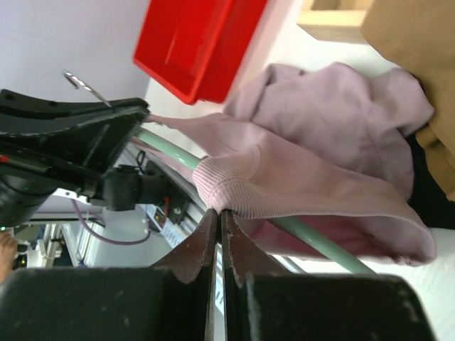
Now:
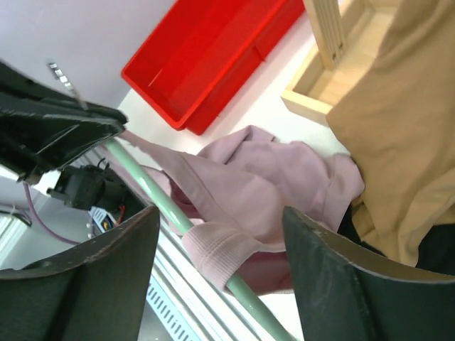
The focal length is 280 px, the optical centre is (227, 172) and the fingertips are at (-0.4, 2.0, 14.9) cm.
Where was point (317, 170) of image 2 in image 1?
[357, 95]
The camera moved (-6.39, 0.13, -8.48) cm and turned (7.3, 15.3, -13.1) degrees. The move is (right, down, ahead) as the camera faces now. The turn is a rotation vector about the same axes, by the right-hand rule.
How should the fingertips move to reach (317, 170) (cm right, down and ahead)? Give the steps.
In image 1: (357, 95)
Lens distortion: small
Without the rotation = (357, 95) rotated by (-7.3, -15.3, 13.1) degrees = (282, 157)
Shift in x = 282 - 317 = -35 px
Pixels from centre = 282 - 227 = 55 px
Depth = (focal length * move right - pixels from centre * move ahead) / shift = (280 * (-6.39) - 55 * (-8.48)) / (-35) = (-1789.2 - (-466.4)) / (-35) = -1322.8 / (-35) = 37.8 cm
Right of the camera = (x - centre x) * depth / focal length = (317 - 227) * 37.8 / 280 = 12.1 cm
Down from the camera = (y - centre y) * depth / focal length = (170 - 172) * 37.8 / 280 = -0.3 cm
From the fingertips = (right, down, depth) - fingertips = (12.1, -0.3, 37.8) - (-0.4, 2.0, 14.9) = (12.5, -2.3, 22.9) cm
Between the fingers? no
